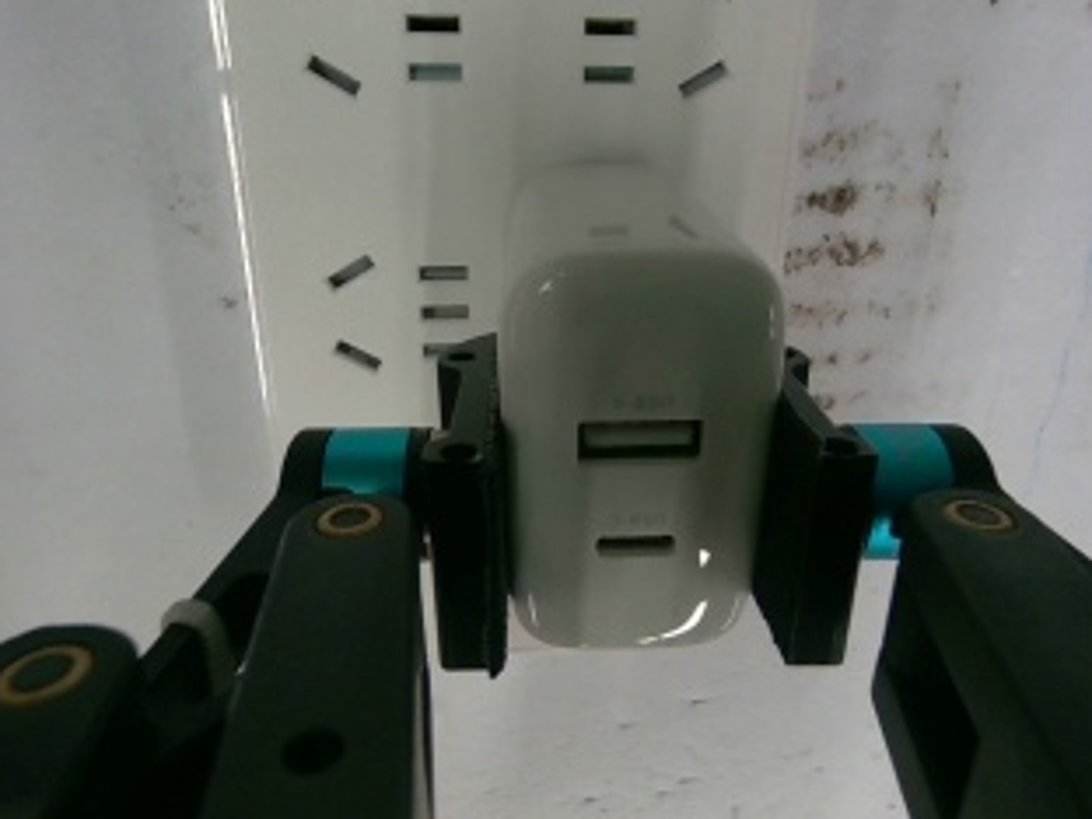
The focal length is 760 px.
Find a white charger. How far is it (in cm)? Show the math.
Location: (642, 320)
Opposite edges: (502, 406), (771, 406)
Apparent span = 771 - 502 = 269 px
Physical span ≈ 3.2 cm
Depth = focal length * physical span / apparent span = 760 * 3.2 / 269 = 9.0 cm
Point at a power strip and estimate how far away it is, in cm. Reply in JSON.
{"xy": [421, 89], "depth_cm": 10.9}
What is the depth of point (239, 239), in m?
0.143
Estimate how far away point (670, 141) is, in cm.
11.6
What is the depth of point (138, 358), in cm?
15.0
